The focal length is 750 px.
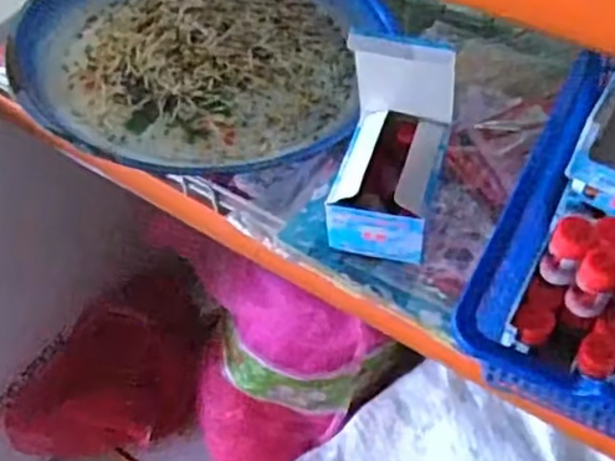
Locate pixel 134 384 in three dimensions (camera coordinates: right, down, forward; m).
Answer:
(-0.309, 0.275, 1.339)

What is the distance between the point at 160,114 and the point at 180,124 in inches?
0.90

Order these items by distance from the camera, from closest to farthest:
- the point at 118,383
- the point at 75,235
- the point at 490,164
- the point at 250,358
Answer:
the point at 490,164, the point at 250,358, the point at 75,235, the point at 118,383

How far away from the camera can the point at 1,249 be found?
3.593 feet

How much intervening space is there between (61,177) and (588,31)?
0.879m

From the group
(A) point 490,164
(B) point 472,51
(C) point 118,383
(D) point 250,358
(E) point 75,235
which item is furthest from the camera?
(C) point 118,383

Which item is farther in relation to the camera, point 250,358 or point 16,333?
point 16,333

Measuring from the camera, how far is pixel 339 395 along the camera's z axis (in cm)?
103.8

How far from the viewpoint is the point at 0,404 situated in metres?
1.186

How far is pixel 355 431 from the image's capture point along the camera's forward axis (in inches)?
39.93

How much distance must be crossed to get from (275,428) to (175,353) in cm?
35.4

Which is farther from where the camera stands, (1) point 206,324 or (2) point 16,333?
(1) point 206,324

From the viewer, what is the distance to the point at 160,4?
80.1 cm

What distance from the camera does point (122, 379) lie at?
4.345 ft

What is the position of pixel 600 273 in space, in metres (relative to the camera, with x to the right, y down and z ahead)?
(0.182, 0.027, 0.475)

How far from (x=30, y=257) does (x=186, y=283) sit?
0.294 m

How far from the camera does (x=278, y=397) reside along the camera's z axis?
1.034 m

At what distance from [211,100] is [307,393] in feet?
1.548

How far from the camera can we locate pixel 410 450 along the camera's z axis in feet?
3.088

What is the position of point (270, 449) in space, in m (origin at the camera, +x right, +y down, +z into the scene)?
(-0.054, 0.313, 1.084)

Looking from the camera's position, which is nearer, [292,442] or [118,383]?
[292,442]

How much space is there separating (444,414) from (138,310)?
0.599 metres

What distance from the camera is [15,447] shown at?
1.228 meters
